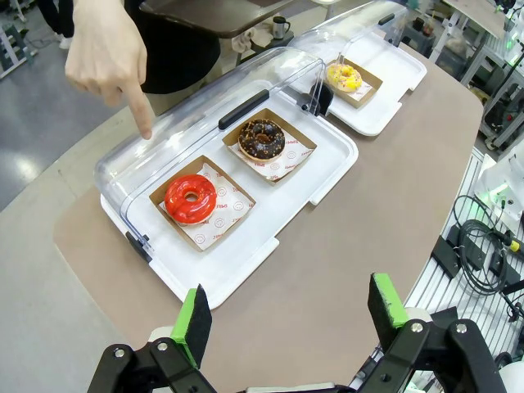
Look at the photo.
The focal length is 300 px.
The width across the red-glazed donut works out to nine centimetres.
